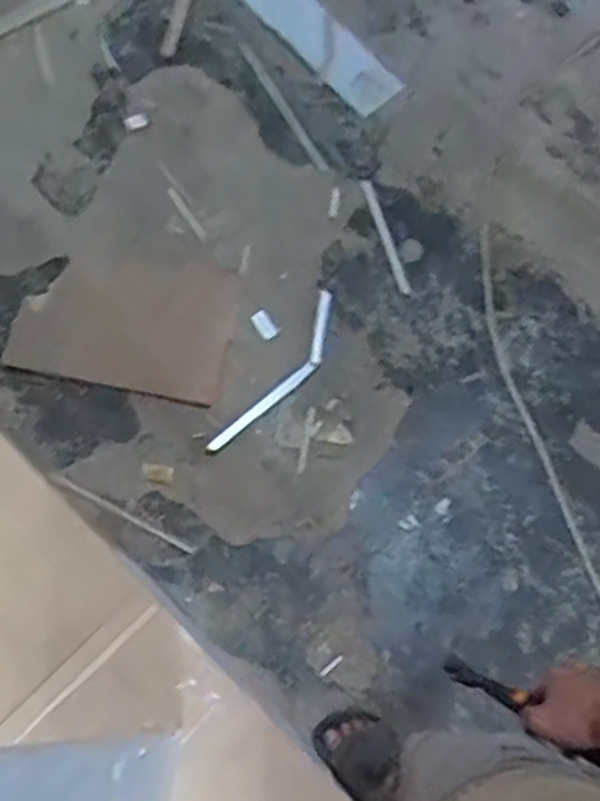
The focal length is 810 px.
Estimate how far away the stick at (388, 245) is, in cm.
164.7
